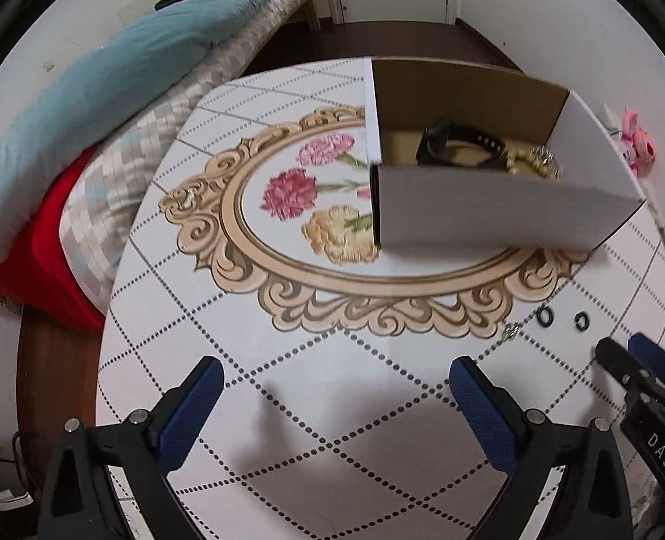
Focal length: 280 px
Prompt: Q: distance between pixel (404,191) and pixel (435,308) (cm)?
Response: about 6.9 cm

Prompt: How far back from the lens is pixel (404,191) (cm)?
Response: about 11.7 cm

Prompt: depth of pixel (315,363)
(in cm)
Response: about 14.5 cm

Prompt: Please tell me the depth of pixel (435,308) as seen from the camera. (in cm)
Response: about 14.7 cm

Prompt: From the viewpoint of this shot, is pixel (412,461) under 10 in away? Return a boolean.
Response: true

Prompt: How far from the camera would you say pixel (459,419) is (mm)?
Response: about 120 mm

